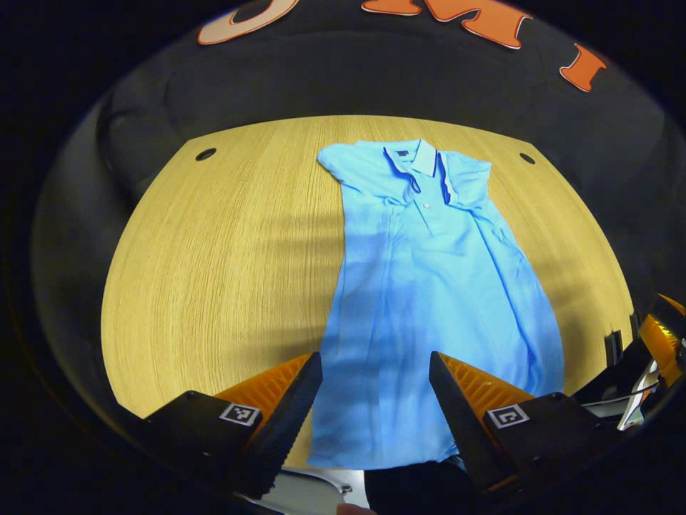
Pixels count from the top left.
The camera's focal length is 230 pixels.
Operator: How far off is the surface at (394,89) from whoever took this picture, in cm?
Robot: 41.2 centimeters
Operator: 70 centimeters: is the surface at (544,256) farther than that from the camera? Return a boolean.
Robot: false
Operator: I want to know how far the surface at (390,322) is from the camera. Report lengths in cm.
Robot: 23.6 centimeters
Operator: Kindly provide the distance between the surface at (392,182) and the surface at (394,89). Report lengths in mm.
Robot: 358 millimeters
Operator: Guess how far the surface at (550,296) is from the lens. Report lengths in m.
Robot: 0.239 meters
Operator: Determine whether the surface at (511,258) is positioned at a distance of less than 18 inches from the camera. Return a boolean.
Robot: true
